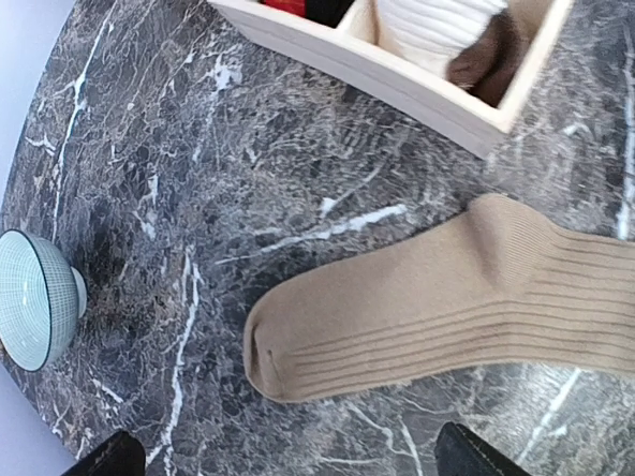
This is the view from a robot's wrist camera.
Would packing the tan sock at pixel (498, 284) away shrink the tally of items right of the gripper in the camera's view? yes
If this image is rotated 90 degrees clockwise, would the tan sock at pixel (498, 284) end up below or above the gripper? below
